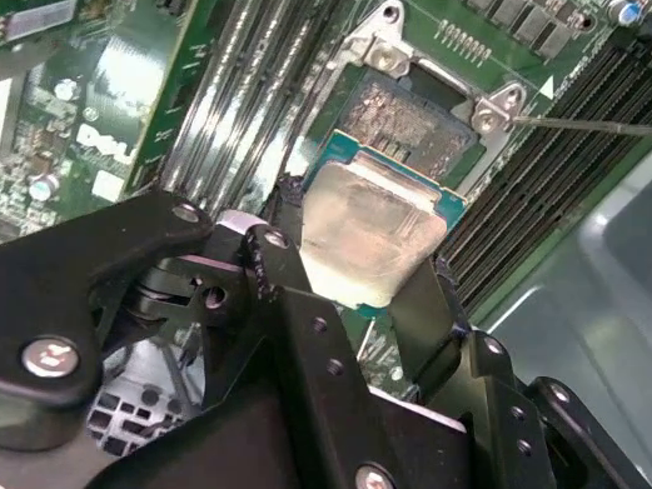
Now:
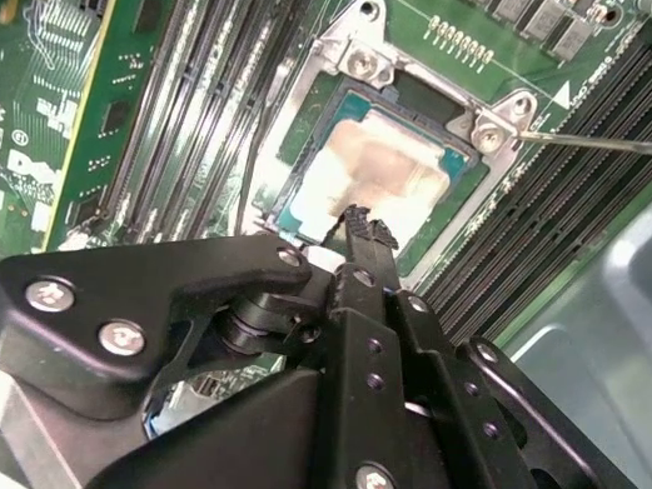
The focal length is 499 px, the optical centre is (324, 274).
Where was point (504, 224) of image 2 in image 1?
[498, 197]
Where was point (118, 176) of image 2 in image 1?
[173, 149]
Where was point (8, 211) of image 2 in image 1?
[73, 178]
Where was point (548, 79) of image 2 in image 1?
[536, 74]
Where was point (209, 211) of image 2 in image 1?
[248, 181]
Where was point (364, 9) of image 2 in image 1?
[387, 13]
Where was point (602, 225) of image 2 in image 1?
[579, 199]
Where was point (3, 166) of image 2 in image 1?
[73, 139]
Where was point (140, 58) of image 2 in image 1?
[204, 48]
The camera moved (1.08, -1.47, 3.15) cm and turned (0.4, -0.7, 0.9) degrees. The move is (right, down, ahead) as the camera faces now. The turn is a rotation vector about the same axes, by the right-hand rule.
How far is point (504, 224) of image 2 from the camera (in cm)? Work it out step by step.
Same point in image 1: (498, 197)
Lens distortion: small
Without the rotation = (498, 197) rotated by (-0.4, 0.7, -0.9) degrees = (503, 197)
Parallax in y = 197 - 224 = -27 px
Pixels from centre = 197 - 274 = -77 px
Depth = (focal length × move down - pixels from centre × move ahead) / parallax = (499 × (-1.47) - (-77) × 3.15) / (-27) = (-733.53 - (-242.55)) / (-27) = -490.98 / (-27) = 18.2 cm
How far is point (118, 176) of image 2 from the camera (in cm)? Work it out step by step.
Same point in image 1: (173, 149)
Lens distortion: small
Without the rotation = (173, 149) rotated by (-0.4, 0.7, -0.9) degrees = (178, 155)
Parallax in x = 178 - 118 = 60 px
Pixels from centre = 178 - 324 = -146 px
Depth = (focal length × move right - pixels from centre × move ahead) / parallax = (499 × 1.08 - (-146) × 3.15) / 60 = (538.92 - (-459.9)) / 60 = 998.82 / 60 = 16.6 cm
